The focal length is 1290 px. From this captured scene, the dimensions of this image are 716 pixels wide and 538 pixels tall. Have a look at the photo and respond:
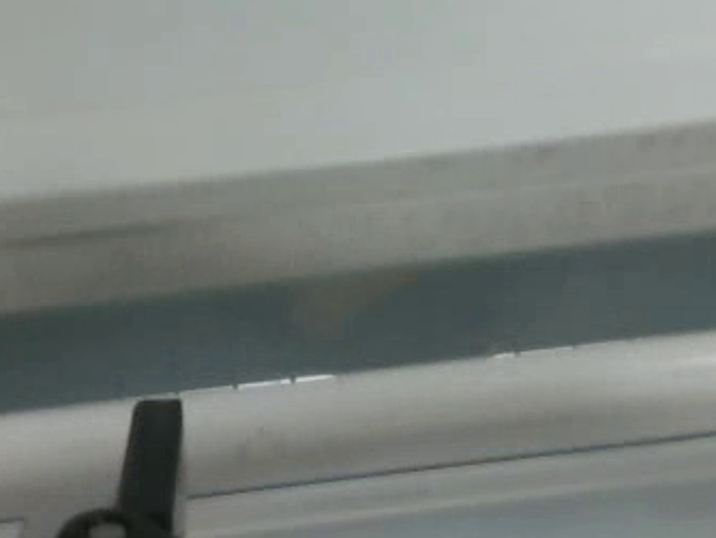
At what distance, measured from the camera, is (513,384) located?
28.1 cm

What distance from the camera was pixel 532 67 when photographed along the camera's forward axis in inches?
11.21

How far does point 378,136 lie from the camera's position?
0.276m

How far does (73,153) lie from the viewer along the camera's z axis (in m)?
0.270

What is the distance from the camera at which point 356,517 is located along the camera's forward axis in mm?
539

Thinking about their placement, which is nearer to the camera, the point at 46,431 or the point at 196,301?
the point at 46,431

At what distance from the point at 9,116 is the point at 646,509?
1.219 feet

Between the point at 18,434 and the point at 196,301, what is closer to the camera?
the point at 18,434

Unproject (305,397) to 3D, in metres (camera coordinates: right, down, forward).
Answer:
(-0.011, 0.027, 0.278)

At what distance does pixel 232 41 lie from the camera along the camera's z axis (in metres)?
0.285

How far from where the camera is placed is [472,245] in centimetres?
30.5

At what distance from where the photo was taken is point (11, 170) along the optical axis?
0.878 feet

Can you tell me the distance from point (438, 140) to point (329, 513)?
0.281 meters

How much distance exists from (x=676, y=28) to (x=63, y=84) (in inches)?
5.32

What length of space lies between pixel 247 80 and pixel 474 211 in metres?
0.059

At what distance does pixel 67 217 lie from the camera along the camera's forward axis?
272 mm

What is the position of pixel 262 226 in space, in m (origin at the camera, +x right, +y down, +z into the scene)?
(-0.021, -0.009, 0.285)

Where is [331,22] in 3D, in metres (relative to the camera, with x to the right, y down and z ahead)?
(-0.006, -0.055, 0.288)

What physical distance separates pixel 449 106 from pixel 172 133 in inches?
2.35
